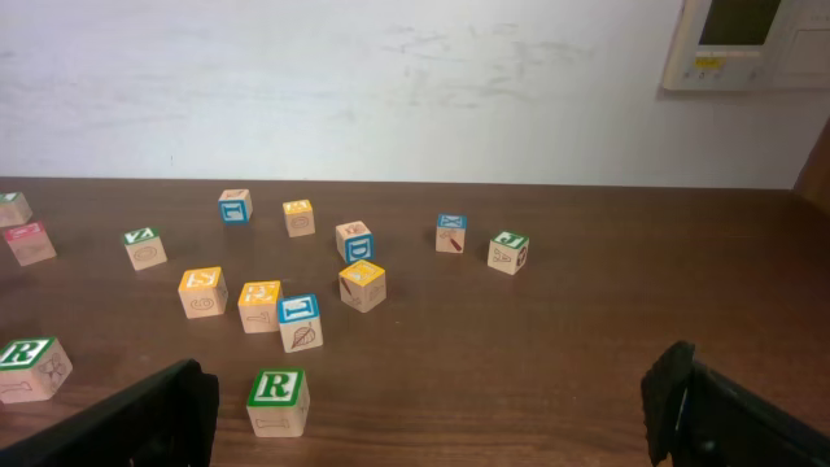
**Question:** Cropping away the upper part of the picture bit by bit, which of the picture cube @ (509,244) or the wooden cube @ (35,365) is the last to remain?
[A] the picture cube
[B] the wooden cube
**Answer:** B

**Question:** If you cut the photo vertically between the picture cube @ (509,244) and the wooden cube @ (35,365), would the wooden cube @ (35,365) be on the right-hand piece?
[A] no
[B] yes
**Answer:** A

**Question:** Pulled directly away from the camera, would the picture cube @ (509,244) lead the way ahead of the wooden cube @ (35,365)?
[A] no
[B] yes
**Answer:** B

**Question:** After mirroring the image left-to-right, which would appear higher, the picture cube @ (509,244) or the wooden cube @ (35,365)?
[A] the picture cube
[B] the wooden cube
**Answer:** A

**Question:** Cutting the photo along a vertical line between the plain-faced cube @ (202,291) and the picture cube @ (509,244), which half, right or left, would the plain-faced cube @ (202,291) end up in?
[A] right
[B] left
**Answer:** B

